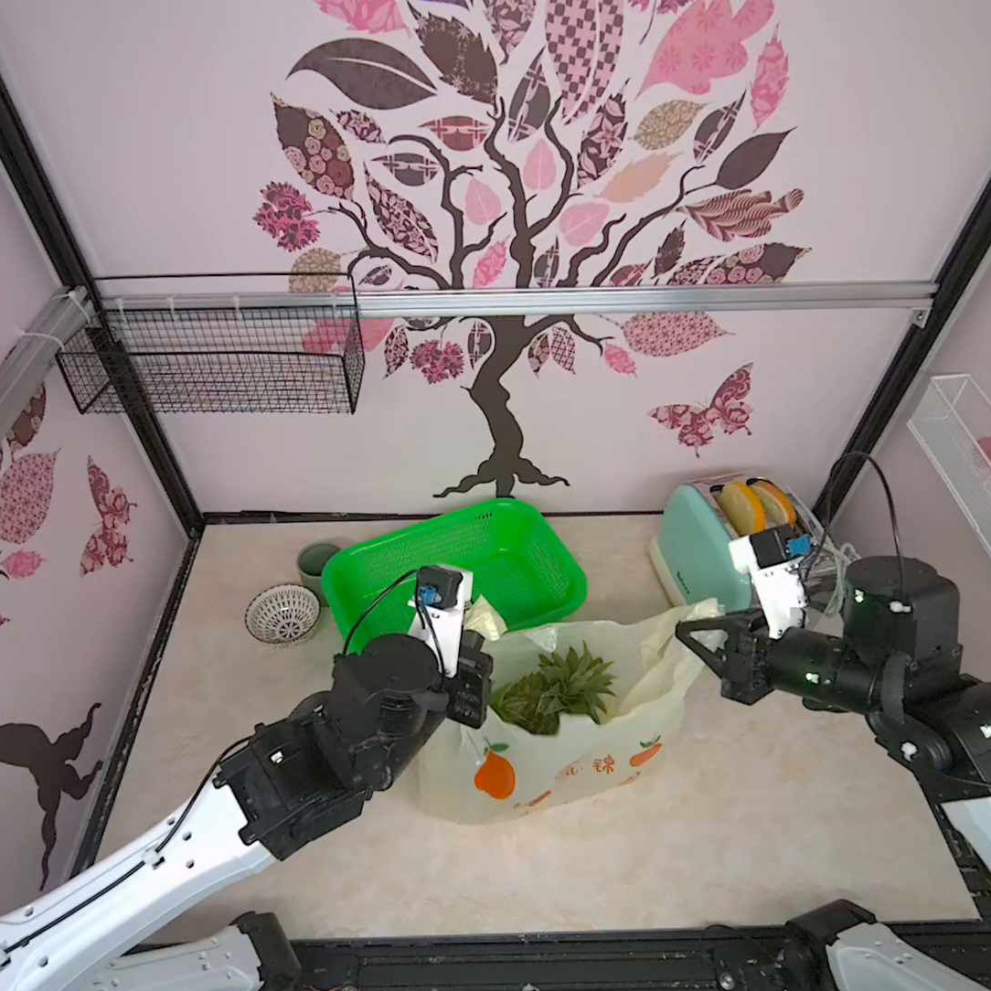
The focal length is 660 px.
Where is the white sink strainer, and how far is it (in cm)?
(279, 612), 106.8 cm
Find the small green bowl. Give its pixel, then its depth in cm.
(313, 560), 108.0 cm
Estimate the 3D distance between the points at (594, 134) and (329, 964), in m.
1.030
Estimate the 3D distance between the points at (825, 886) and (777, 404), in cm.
73.6
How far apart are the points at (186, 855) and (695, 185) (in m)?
0.925
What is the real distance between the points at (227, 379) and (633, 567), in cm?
72.3
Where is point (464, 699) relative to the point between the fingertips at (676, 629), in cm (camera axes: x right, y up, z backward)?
-20.7, -5.6, 7.1
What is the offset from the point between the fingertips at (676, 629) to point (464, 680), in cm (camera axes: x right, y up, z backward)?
-20.7, -3.7, 8.4
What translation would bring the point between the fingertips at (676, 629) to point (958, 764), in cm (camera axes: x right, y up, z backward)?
11.8, -7.1, 21.9
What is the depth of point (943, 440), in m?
0.939
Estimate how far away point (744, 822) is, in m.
0.875
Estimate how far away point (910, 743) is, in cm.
44.8
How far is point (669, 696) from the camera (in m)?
0.673
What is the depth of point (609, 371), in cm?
106.3
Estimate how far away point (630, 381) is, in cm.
107.6
